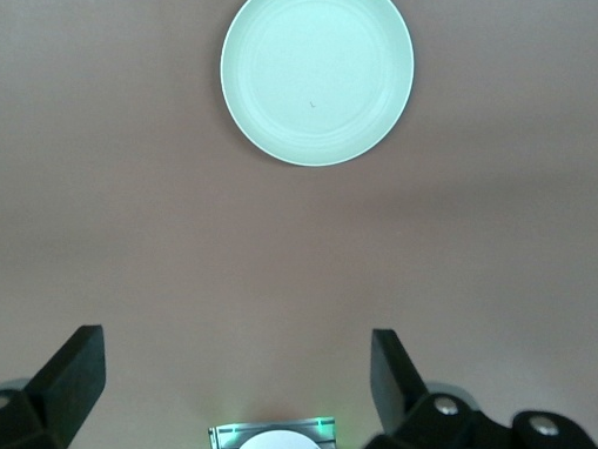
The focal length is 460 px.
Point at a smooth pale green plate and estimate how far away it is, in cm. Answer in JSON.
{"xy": [317, 51], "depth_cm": 54.1}
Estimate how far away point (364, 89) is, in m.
0.55
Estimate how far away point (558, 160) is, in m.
0.58
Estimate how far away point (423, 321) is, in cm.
64.5
